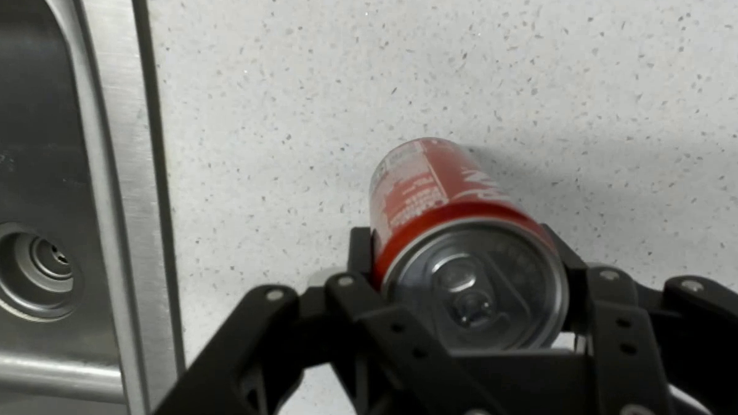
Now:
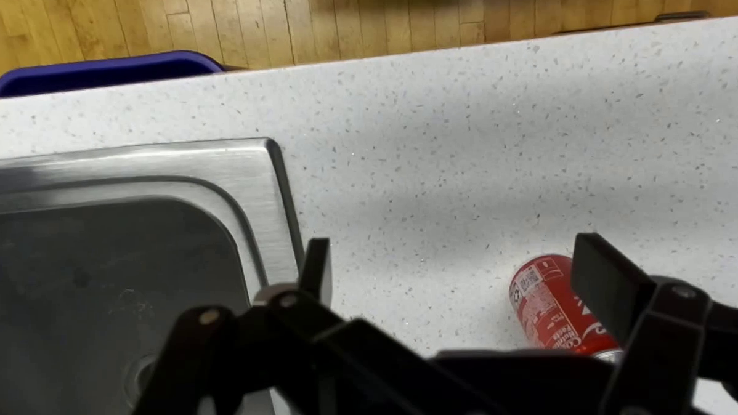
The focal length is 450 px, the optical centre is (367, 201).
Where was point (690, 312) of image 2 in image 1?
on the gripper
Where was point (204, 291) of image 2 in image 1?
[77, 152]
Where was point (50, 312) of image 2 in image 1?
out of view
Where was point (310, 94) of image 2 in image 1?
out of view
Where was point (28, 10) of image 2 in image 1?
out of view
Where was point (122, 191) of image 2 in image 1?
out of view
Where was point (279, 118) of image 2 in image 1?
out of view
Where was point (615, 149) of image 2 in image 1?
out of view
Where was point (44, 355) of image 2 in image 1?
out of view
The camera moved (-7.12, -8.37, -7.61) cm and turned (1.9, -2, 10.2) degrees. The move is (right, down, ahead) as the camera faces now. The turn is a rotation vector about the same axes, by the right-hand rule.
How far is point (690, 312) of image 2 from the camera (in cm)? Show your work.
Same point in image 1: it moves with the camera, so can't triangulate
Depth ≈ 10.2 cm
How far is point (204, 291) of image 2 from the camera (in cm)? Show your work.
Same point in image 1: (77, 152)
Lens distortion: small
With the camera's turn undone = (77, 152) rotated by (-1.9, 2, -10.2) degrees = (96, 217)
Shift in x = 96 - 204 = -108 px
Pixels from centre = 96 - 367 = -271 px
Depth = (focal length · move right - pixels from centre · move ahead) / shift = (450 · (-7.12) - (-271) · (-7.61)) / (-108) = (-3204 - 2062.31) / (-108) = -5266.31 / (-108) = 48.8 cm
